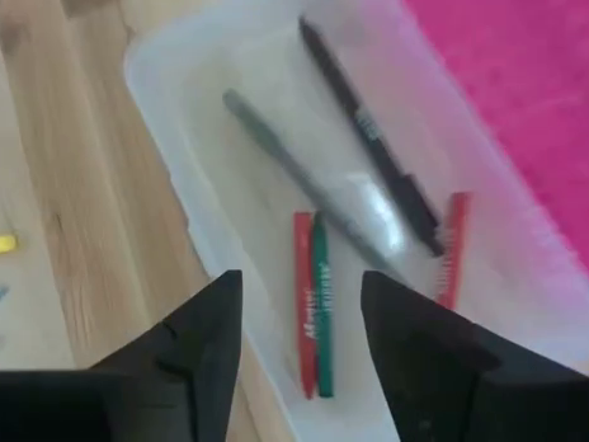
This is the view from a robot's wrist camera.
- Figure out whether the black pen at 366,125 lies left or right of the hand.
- right
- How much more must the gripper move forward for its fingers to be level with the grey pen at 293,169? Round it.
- approx. 12 centimetres
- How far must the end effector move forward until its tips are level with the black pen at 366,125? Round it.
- approx. 12 centimetres
